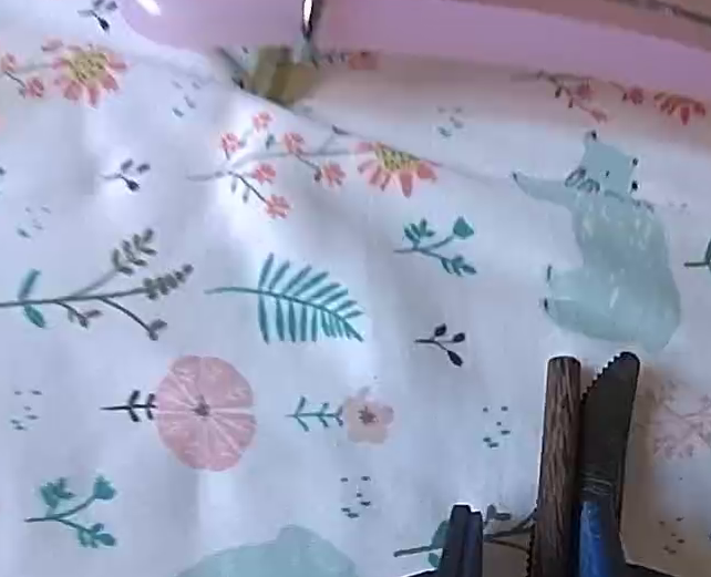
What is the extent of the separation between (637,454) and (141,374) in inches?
4.24

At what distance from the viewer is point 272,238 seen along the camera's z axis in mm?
150

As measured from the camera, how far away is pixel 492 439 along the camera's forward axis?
0.14 meters

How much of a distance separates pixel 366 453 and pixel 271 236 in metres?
0.05

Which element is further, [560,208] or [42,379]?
[560,208]

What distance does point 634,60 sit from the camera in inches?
5.99

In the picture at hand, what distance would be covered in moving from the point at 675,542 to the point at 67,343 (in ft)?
0.45

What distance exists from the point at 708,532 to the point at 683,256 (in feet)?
0.23

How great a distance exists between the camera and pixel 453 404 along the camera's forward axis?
138 millimetres

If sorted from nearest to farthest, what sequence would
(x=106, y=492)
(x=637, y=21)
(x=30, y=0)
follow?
1. (x=106, y=492)
2. (x=637, y=21)
3. (x=30, y=0)

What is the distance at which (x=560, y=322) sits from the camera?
14.9 centimetres

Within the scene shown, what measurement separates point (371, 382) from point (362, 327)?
0.01 meters

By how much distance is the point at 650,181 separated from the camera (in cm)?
17.0

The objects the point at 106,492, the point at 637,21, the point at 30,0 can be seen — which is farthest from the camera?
the point at 30,0

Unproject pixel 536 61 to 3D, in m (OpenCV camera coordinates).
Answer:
(0.041, -0.055, 0.152)

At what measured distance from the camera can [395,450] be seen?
13.4 cm

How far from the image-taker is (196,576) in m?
0.12

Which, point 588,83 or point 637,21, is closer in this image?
point 637,21

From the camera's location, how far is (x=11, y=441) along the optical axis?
0.13 m

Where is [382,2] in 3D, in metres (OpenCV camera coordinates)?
(0.003, -0.063, 0.142)

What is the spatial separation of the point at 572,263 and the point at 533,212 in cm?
1.6

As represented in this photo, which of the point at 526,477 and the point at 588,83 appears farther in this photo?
the point at 588,83

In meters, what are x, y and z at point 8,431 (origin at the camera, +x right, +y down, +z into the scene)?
(-0.074, 0.027, 0.127)
